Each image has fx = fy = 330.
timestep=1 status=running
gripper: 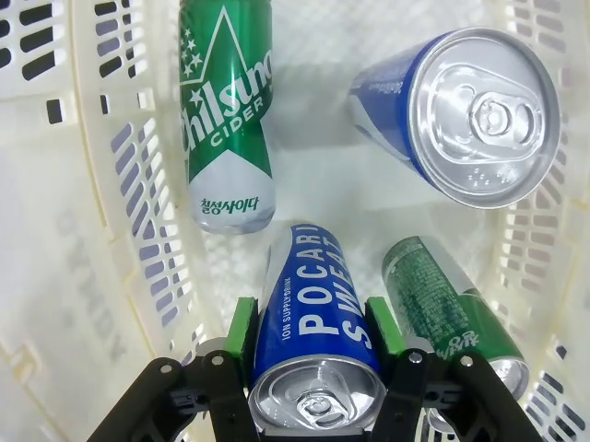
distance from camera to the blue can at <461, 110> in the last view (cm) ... 7.9
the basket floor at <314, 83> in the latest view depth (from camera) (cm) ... 19.4
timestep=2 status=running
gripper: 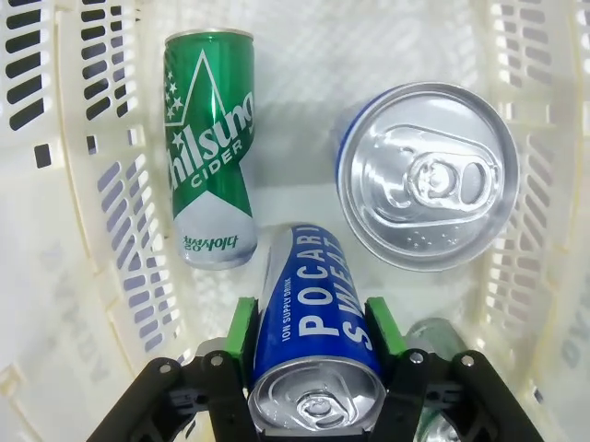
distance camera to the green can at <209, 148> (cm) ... 16.6
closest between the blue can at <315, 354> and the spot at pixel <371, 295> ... blue can at <315, 354>
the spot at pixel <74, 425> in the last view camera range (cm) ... 11.0
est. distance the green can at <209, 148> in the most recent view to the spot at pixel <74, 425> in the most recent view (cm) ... 15.4
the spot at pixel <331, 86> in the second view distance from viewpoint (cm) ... 19.5
